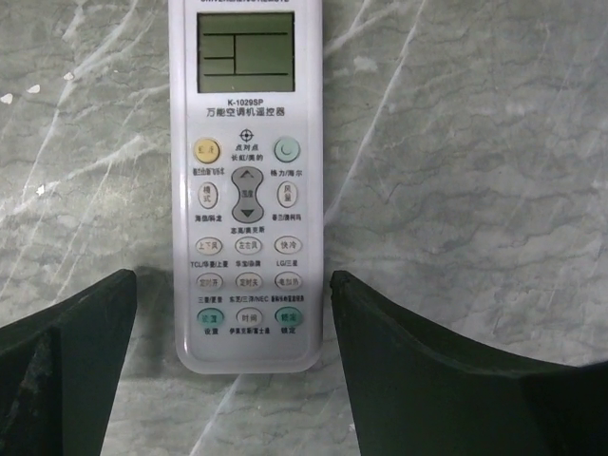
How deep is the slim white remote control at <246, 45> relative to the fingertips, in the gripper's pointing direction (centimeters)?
4.7
